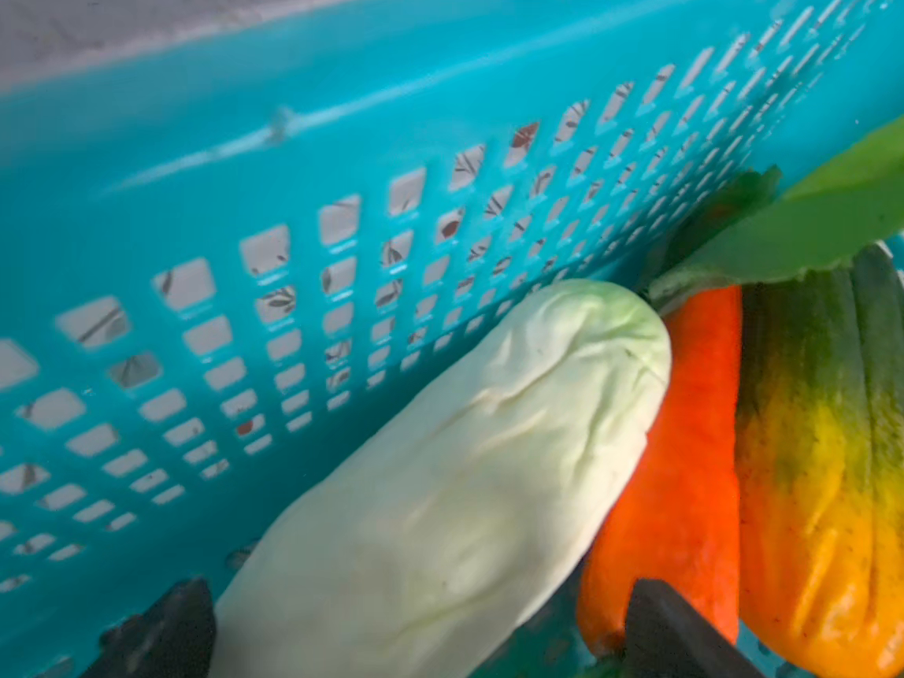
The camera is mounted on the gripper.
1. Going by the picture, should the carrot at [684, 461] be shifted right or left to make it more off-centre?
right
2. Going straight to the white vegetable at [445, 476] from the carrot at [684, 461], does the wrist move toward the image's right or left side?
left
